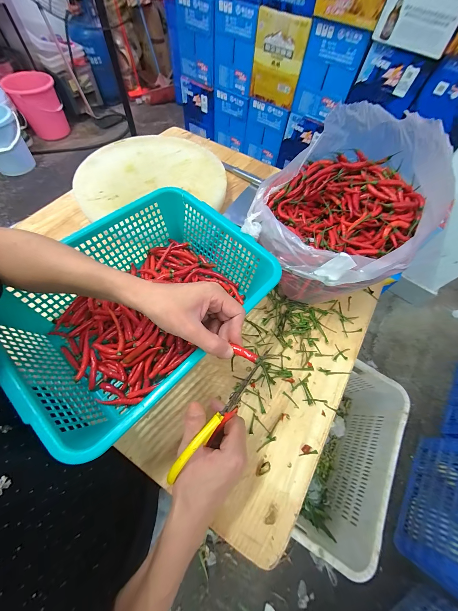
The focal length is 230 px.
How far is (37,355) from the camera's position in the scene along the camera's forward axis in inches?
13.29

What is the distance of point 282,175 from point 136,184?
35.3cm

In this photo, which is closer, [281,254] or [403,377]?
[281,254]

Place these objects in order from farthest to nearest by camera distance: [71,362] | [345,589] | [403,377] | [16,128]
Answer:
[16,128] → [403,377] → [345,589] → [71,362]

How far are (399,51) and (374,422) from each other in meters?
1.334

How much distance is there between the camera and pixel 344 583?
0.868 meters

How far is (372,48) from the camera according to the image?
80.1cm

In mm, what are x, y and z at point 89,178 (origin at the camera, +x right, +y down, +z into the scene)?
(-354, -322, 572)

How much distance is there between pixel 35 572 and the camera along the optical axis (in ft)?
0.655

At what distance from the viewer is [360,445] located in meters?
0.912

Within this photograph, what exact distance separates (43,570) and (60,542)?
0.033 metres

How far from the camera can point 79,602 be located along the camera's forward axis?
8.94 inches

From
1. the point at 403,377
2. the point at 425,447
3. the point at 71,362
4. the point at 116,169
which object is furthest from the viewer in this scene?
the point at 403,377

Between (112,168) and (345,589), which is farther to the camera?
(345,589)

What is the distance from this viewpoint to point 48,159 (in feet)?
5.856

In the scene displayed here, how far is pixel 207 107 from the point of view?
1.295 m

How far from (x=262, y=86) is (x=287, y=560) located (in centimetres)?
199.2

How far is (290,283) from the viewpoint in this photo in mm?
420

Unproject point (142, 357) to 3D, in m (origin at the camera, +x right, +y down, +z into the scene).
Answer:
(-0.143, 0.085, 0.372)

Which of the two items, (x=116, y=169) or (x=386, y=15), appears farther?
(x=386, y=15)

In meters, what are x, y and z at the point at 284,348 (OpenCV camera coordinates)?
(0.104, 0.080, 0.426)

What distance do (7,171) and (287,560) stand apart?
2.787m

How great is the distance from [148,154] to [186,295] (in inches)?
21.91
